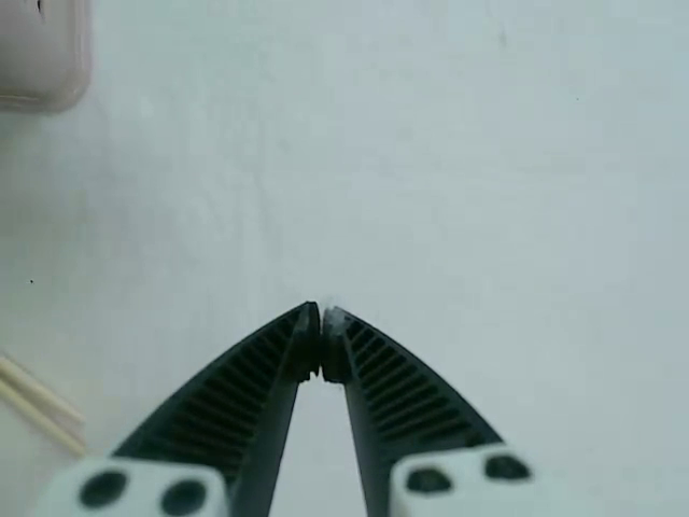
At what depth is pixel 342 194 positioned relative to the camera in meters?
0.234

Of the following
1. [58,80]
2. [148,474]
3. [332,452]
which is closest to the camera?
[148,474]

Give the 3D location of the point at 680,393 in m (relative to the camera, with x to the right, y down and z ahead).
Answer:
(0.194, 0.080, 0.277)

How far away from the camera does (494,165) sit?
9.77 inches

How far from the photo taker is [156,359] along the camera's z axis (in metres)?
0.221

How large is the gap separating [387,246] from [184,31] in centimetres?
13.3

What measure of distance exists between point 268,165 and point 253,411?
150 mm

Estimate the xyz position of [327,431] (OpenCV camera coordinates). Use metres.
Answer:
(-0.005, 0.087, 0.237)

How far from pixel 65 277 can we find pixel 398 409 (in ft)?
0.578

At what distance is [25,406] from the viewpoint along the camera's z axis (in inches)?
8.30

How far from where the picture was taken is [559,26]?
25.2 centimetres

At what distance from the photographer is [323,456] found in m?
0.237

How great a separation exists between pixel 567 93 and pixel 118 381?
0.853ft

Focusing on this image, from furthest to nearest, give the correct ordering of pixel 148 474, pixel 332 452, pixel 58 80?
pixel 332 452
pixel 58 80
pixel 148 474

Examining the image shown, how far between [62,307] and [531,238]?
22.5cm

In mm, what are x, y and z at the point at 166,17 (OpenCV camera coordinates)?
(-75, -103, 215)

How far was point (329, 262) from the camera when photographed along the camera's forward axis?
0.234m

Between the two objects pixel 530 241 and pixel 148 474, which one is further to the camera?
pixel 530 241

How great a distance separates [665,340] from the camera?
10.76 inches

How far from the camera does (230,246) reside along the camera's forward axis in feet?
0.738

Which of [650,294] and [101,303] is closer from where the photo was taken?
[101,303]

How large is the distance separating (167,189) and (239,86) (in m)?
0.057

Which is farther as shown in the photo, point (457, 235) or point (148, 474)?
point (457, 235)
